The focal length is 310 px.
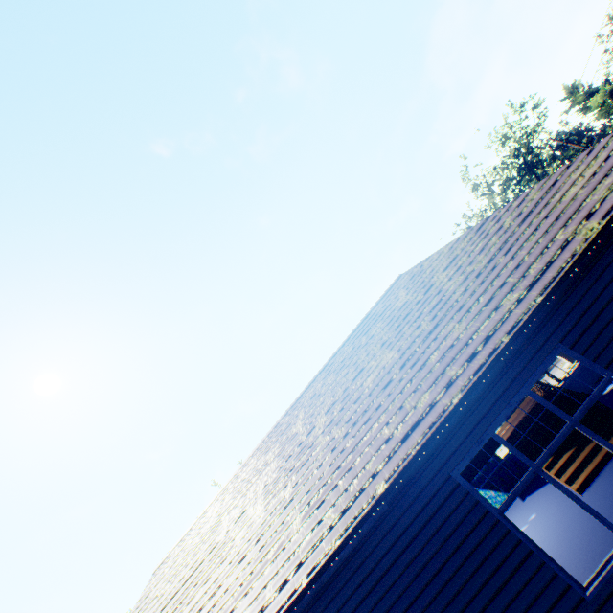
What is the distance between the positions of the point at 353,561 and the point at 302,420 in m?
5.06

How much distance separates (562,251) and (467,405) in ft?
11.2

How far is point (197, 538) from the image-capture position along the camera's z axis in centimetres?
1062

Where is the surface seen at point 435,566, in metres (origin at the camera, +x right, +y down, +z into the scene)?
(2.05, 4.13, 4.87)

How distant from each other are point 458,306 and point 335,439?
4.42 meters

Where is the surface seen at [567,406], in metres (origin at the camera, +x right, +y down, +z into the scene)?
(8.61, 3.30, 10.11)

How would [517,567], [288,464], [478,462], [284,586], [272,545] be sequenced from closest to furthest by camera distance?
[517,567] < [284,586] < [272,545] < [288,464] < [478,462]

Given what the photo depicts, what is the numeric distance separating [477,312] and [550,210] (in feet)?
9.70

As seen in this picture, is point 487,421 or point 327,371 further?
point 327,371

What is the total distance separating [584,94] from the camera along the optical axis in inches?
979

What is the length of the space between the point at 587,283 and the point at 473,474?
29.2 feet

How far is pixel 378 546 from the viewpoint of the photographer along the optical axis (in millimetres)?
5250

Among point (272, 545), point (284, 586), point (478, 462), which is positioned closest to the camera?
point (284, 586)

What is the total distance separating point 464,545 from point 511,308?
406 centimetres

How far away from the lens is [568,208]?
20.9ft

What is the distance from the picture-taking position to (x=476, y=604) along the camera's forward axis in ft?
14.9

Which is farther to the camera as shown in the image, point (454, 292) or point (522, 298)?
point (454, 292)

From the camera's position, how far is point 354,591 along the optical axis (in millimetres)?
5172

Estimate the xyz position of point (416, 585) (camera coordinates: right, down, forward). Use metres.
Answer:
(1.75, 4.45, 4.89)

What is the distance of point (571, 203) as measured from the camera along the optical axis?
6410 millimetres

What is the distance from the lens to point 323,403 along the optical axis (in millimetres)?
9750

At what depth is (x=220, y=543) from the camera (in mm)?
8930

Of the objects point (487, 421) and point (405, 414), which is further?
point (405, 414)
